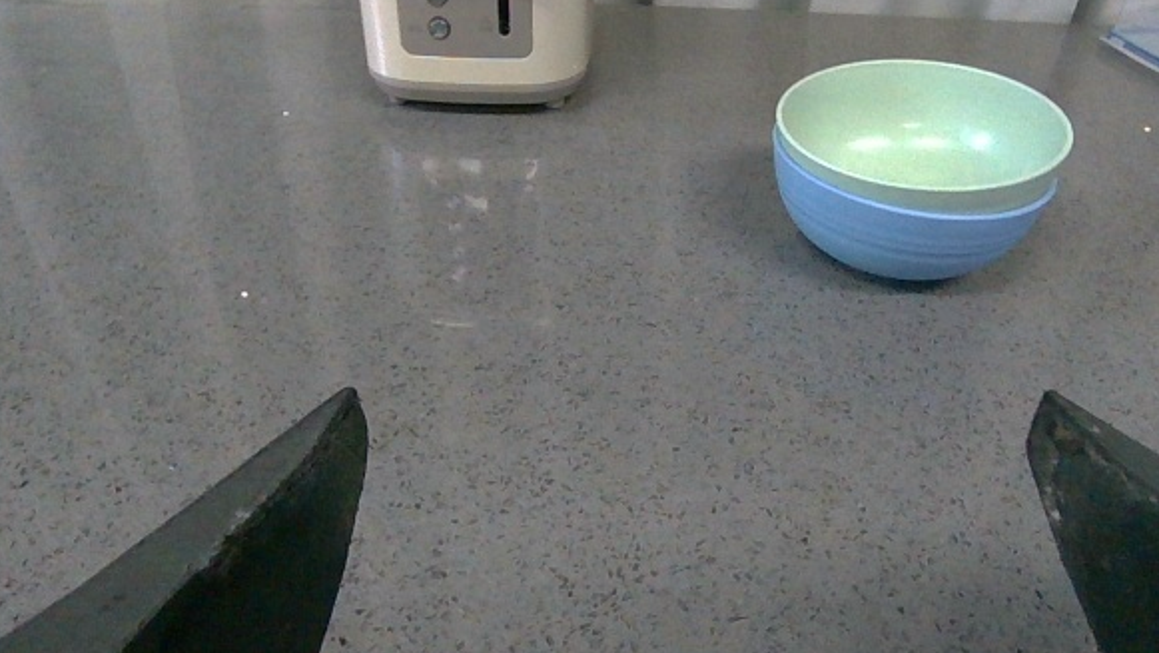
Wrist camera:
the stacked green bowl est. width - 0.121 meters.
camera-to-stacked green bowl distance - 0.443 meters.
